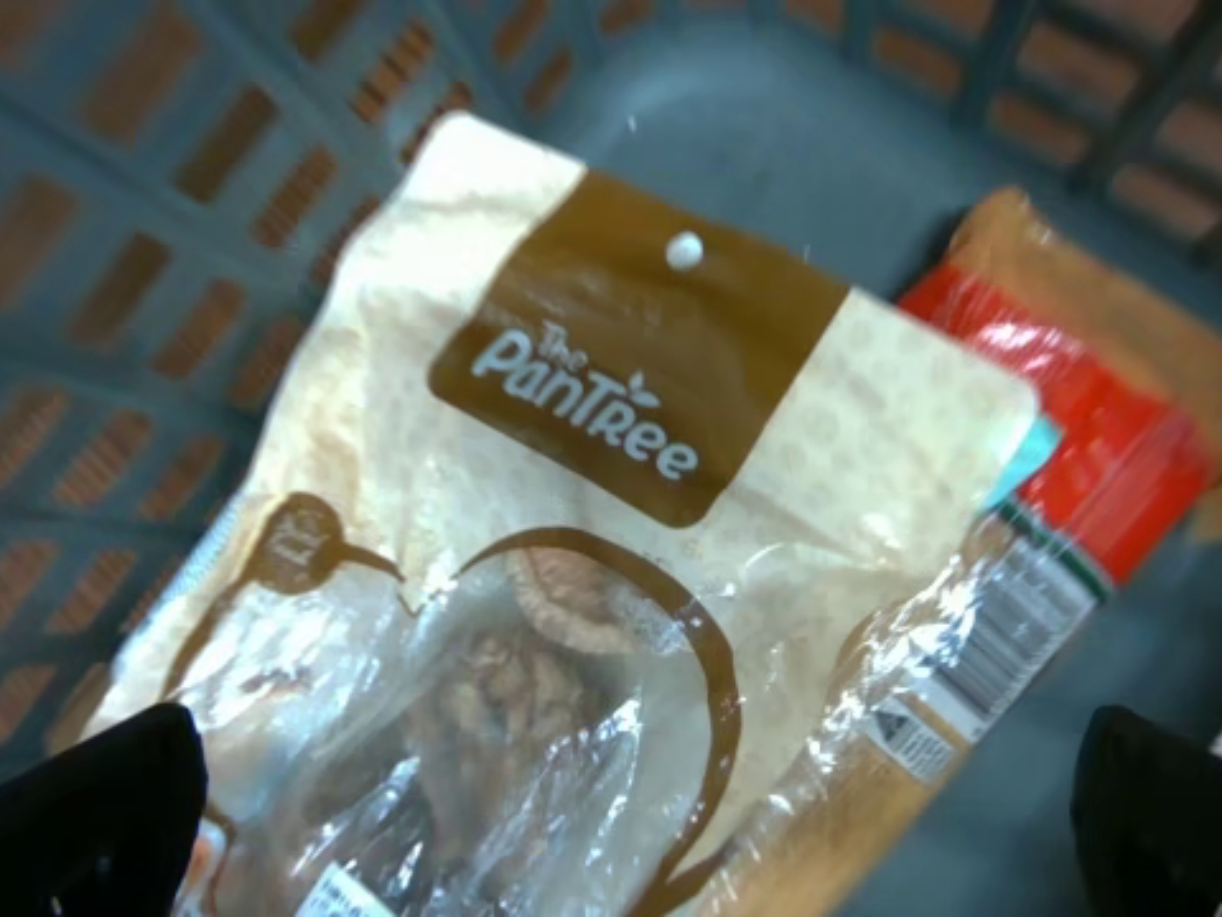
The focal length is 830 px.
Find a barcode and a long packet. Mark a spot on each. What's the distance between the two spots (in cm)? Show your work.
Barcode: at (1034, 599), depth ≈ 19.3 cm
Long packet: at (632, 457), depth ≈ 17.2 cm
Gap across the image ≈ 10.0 cm
Depth gap = 19.3 - 17.2 = 2.1 cm
Distance = √(gap across the image² + depth gap²) = √(10.0² + 2.1²) = 10.2 cm
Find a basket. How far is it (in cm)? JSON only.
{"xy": [105, 166], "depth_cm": 14.7}
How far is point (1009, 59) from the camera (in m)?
0.200
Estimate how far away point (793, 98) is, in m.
0.244
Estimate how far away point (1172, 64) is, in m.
0.174
